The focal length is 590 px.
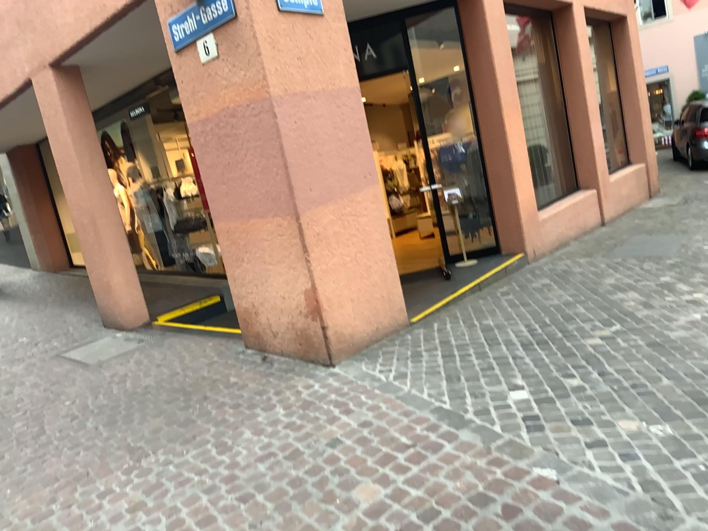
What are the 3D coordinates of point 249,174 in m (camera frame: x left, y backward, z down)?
(0.68, -4.07, -0.63)

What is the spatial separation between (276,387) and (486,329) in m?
1.60

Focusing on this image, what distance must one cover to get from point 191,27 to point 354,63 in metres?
1.22

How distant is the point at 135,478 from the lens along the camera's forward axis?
9.91 ft

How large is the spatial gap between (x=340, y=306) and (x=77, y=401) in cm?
200

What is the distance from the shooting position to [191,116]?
14.3 ft

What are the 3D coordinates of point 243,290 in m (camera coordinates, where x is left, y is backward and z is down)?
(0.79, -4.52, 0.19)

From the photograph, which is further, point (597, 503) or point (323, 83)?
point (323, 83)

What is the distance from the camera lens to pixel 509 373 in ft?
11.3

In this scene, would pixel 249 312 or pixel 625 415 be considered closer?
pixel 625 415

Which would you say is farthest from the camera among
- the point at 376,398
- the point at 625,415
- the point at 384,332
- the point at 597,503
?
the point at 384,332

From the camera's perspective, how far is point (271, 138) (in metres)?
3.84

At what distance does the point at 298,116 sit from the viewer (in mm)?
3957

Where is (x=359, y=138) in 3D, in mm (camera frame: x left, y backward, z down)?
(-88, -4426, -950)

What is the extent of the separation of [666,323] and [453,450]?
2.16m

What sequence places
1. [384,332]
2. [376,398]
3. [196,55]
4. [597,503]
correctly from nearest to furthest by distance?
1. [597,503]
2. [376,398]
3. [196,55]
4. [384,332]

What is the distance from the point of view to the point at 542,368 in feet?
11.4

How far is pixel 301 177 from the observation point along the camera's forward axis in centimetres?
395

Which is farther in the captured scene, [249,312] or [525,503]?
[249,312]

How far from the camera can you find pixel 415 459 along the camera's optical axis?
8.77ft

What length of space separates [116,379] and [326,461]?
2.42 meters

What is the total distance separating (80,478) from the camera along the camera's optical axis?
3129 mm

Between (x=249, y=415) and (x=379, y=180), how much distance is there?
2097 millimetres
